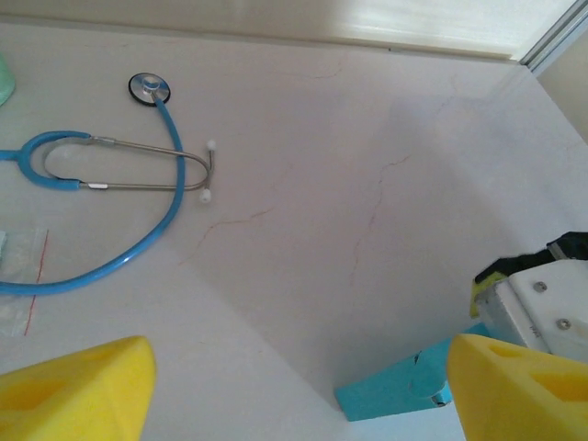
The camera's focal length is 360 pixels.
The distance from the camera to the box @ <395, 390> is 240 mm.
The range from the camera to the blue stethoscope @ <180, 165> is 378 mm.
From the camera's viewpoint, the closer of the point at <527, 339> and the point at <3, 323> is the point at <527, 339>.
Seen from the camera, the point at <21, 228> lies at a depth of 310 mm.
